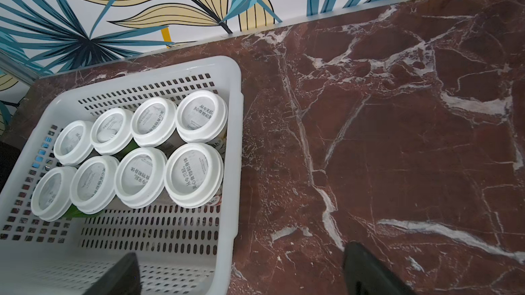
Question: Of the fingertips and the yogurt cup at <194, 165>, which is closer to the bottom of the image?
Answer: the fingertips

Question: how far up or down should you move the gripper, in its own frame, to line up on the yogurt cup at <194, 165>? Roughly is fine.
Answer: down: 8 centimeters

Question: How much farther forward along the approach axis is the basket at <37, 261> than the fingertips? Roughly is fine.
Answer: 14 centimeters

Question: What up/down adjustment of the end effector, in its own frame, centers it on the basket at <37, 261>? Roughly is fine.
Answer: down: 22 centimeters

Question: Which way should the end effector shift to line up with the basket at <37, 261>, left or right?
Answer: left

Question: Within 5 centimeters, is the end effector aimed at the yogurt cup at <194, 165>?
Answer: nope

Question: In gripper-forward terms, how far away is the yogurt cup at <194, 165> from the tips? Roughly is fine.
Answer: 16 centimeters

